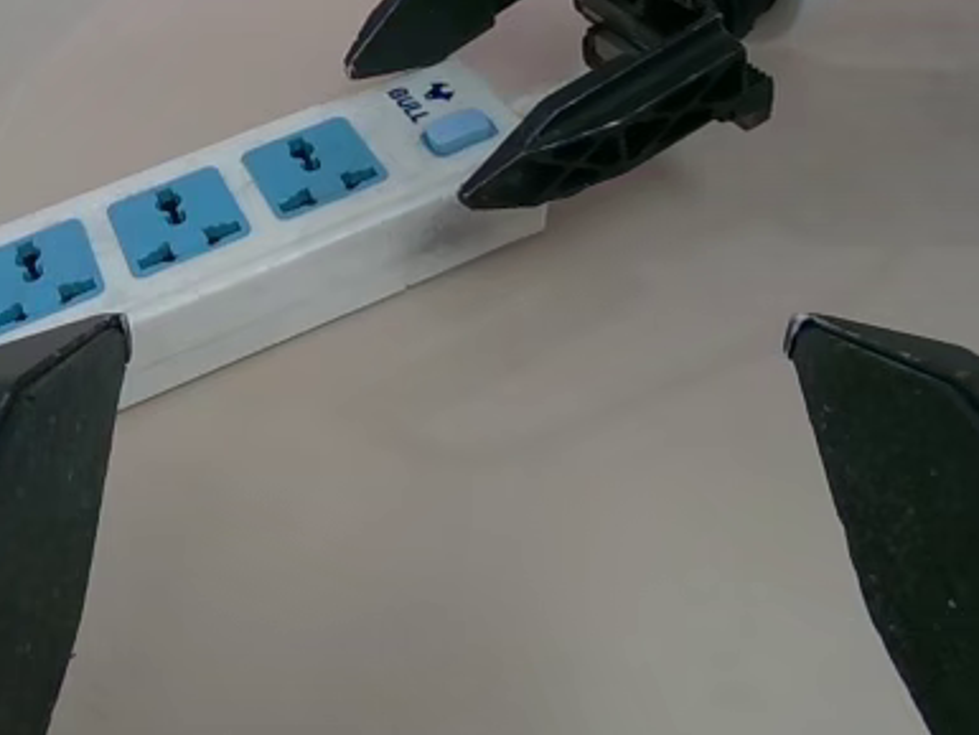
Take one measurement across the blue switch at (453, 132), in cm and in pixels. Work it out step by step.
Real span ≈ 2.0 cm
Edge pixels: (426, 144), (489, 117)
Span in the image = √((489 - 426)² + (144 - 117)²) = 69 px
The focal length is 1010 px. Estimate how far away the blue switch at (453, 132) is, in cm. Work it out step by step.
Depth = focal length · real span / span in the image = 1010 · 2.0 / 69 = 29.3 cm
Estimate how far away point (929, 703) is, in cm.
7.9
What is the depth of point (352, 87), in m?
0.372
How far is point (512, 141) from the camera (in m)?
0.256
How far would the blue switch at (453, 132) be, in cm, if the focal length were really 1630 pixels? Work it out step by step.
Depth = focal length · real span / span in the image = 1630 · 2.0 / 69 = 47.2 cm
